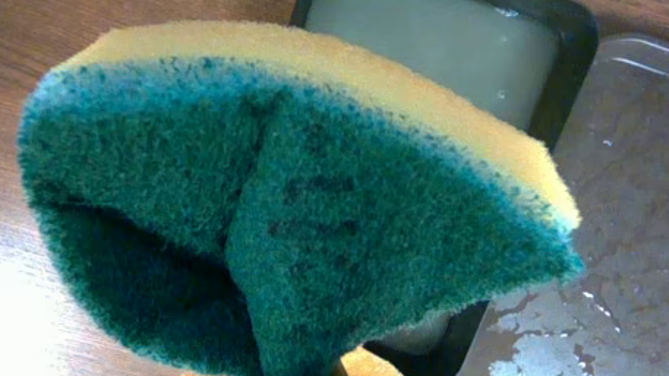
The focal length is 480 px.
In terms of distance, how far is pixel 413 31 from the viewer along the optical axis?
1.114 feet

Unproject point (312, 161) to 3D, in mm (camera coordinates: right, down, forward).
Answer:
(-3, -3, 58)

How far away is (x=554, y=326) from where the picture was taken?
0.374m

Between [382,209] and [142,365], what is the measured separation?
0.362m

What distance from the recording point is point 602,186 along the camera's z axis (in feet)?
1.192

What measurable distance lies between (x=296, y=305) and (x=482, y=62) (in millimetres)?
317

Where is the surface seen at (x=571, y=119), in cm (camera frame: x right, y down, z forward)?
(17.0, -5.0, 35.7)

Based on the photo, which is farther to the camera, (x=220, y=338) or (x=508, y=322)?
(x=508, y=322)

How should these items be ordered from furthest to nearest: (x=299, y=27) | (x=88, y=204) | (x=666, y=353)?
(x=666, y=353)
(x=299, y=27)
(x=88, y=204)

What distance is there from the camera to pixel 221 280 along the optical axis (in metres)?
0.076

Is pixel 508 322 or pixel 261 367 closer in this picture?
pixel 261 367

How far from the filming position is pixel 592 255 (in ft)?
1.208

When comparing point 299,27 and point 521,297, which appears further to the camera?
point 521,297

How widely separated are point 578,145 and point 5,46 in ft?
1.391

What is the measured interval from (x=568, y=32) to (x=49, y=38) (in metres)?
0.364

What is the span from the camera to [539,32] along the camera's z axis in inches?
13.54

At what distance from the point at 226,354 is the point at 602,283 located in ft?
1.214

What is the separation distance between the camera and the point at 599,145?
1.181 feet

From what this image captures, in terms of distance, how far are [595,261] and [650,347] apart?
82 mm

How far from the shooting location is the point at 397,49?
0.340 metres

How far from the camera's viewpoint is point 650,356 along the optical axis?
1.251 feet

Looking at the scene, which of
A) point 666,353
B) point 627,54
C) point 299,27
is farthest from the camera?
point 666,353

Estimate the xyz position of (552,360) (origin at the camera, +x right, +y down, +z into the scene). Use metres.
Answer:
(0.166, 0.132, 0.377)
